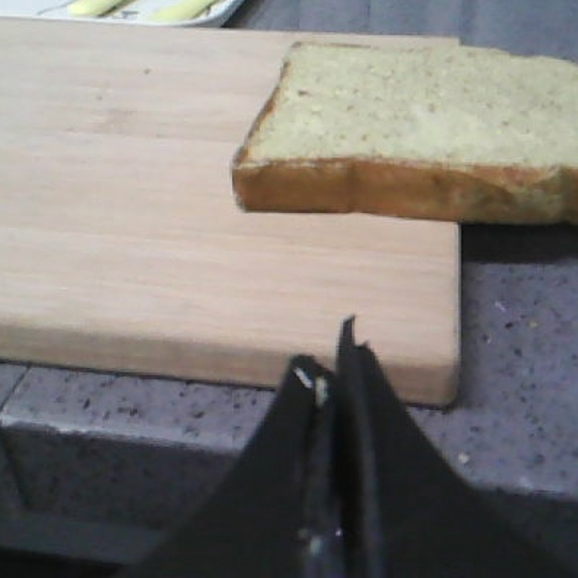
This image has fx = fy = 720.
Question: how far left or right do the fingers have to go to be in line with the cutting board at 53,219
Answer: Should be 92 millimeters left.

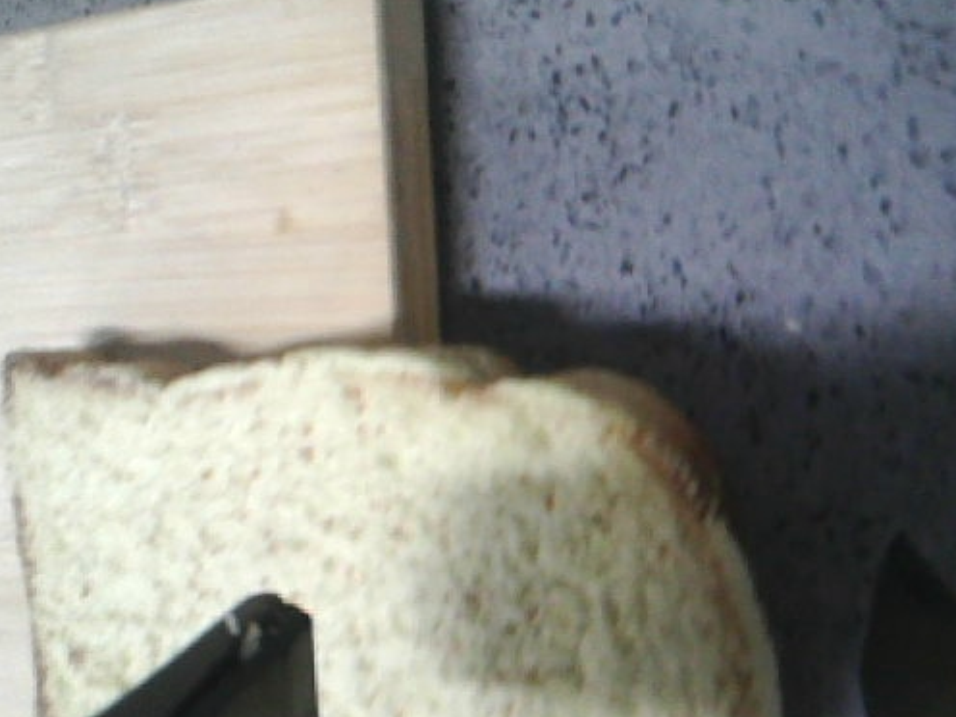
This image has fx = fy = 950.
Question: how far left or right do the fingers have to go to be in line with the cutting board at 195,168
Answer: Should be 75 millimeters left.

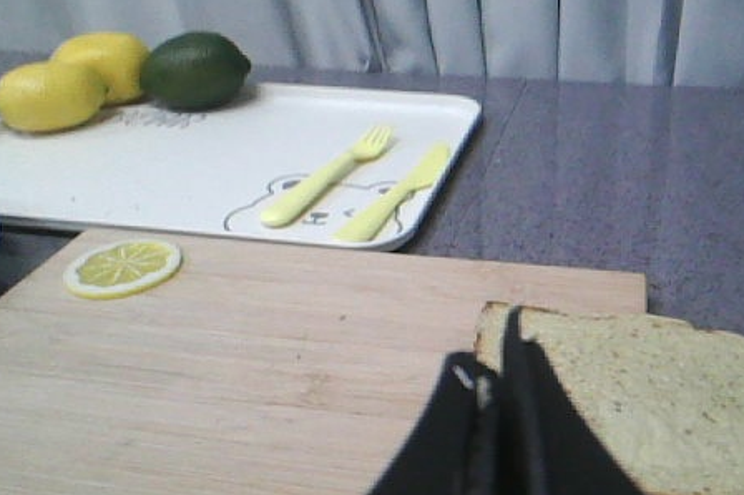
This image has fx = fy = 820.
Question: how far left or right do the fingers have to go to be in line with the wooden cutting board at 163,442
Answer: Should be 132 millimeters left.

